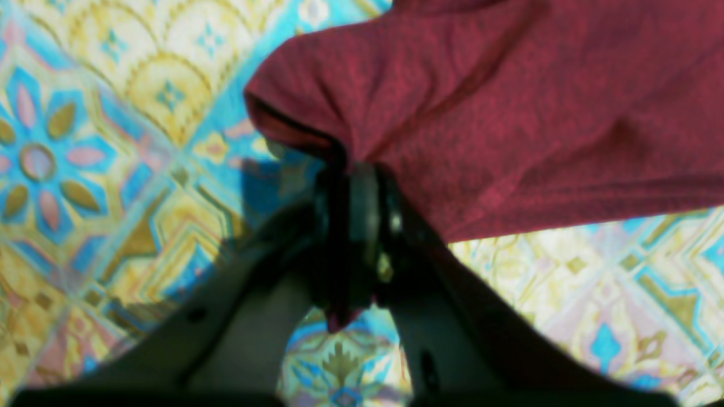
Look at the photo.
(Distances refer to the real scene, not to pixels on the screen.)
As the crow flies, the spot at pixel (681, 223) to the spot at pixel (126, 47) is 246 millimetres.
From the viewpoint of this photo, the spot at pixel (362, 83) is 118 millimetres away.
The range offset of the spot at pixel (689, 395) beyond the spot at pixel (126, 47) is 30 millimetres.
